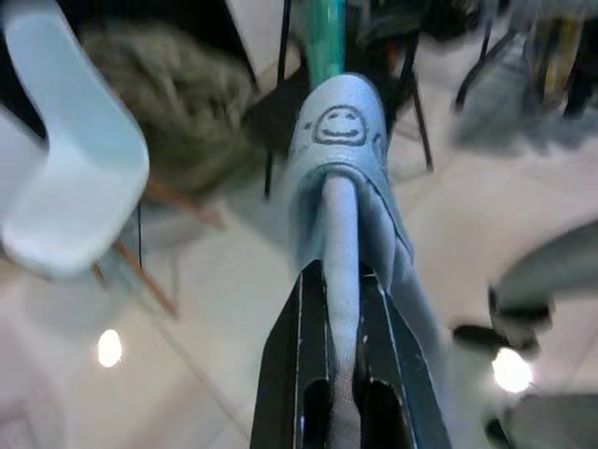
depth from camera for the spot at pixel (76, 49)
Somewhere near 0.85 meters.
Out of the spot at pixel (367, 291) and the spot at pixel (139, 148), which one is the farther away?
The spot at pixel (139, 148), I'd say.
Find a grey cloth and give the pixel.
(340, 234)
